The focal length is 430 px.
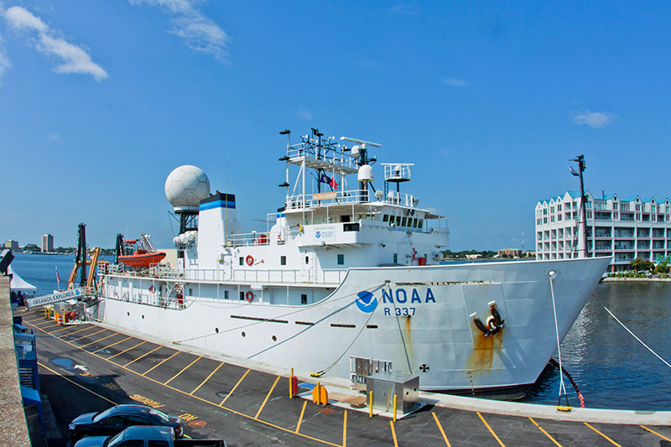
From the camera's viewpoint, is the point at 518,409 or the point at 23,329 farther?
the point at 23,329

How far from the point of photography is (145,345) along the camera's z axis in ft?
80.8

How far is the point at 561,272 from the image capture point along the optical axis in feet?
50.6

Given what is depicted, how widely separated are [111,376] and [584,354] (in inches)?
1102

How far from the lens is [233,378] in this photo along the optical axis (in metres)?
18.0

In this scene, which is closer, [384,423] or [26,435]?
[26,435]

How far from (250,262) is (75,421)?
447 inches

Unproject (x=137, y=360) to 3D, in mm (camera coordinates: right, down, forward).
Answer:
(-10024, 6938, 21656)

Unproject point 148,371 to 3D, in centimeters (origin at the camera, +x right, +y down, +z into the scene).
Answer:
(-862, 683, 1962)

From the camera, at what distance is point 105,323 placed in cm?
3275

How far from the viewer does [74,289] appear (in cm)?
3650

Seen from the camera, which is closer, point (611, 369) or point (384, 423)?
point (384, 423)

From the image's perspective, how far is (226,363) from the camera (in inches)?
793

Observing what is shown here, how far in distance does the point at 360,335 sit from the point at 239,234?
33.3 ft

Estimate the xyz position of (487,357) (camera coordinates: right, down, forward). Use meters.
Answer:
(5.58, 4.92, 15.63)

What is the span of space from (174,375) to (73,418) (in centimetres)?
498

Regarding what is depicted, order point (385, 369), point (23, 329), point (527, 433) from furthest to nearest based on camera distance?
point (23, 329) → point (385, 369) → point (527, 433)

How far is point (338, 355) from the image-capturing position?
57.1ft

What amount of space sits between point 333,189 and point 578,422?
15.4 meters

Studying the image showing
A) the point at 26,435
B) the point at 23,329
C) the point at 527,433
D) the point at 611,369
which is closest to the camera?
the point at 26,435

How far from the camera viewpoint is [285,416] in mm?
13977

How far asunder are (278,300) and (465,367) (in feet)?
29.7

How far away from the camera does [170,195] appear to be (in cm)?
3125
